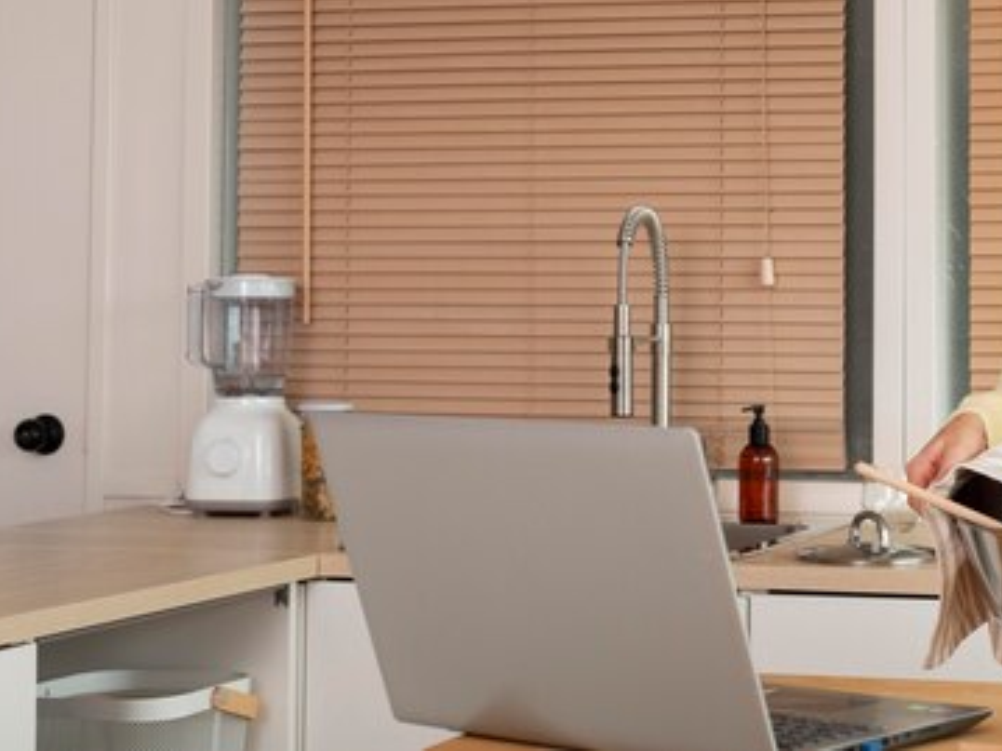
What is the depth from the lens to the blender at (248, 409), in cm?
364.3
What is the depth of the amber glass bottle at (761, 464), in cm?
351.0
